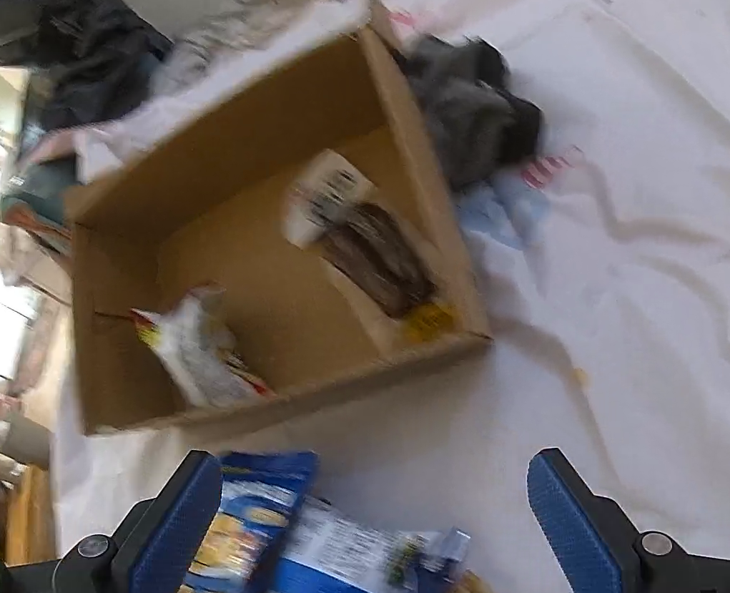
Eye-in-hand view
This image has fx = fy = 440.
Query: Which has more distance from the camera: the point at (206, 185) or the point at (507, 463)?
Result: the point at (206, 185)
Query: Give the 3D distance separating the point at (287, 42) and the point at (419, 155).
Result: about 27.3 in
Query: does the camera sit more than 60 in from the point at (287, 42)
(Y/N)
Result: N
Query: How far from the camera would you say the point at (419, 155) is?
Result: about 8.3 in
